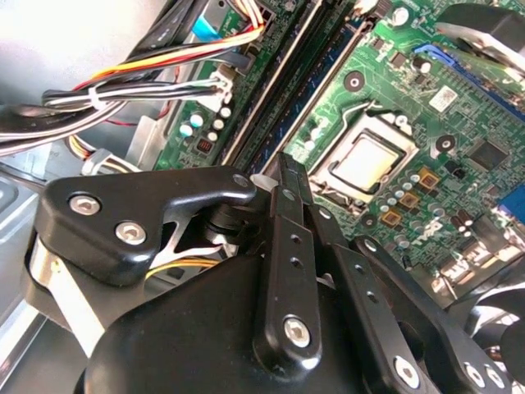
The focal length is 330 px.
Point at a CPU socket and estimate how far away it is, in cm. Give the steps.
Location: (369, 152)
Edge pixels: (325, 195), (400, 116)
Apparent size = √((400 − 325)² + (195 − 116)²) = 109 px
True size ≈ 7.1 cm
Distance from the camera = focal length × true size / apparent size = 330 × 7.1 / 109 = 21.5 cm
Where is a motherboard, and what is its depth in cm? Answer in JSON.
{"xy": [398, 107], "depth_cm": 19.7}
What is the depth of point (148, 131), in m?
0.217
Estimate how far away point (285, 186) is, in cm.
13.4
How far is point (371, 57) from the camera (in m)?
0.181
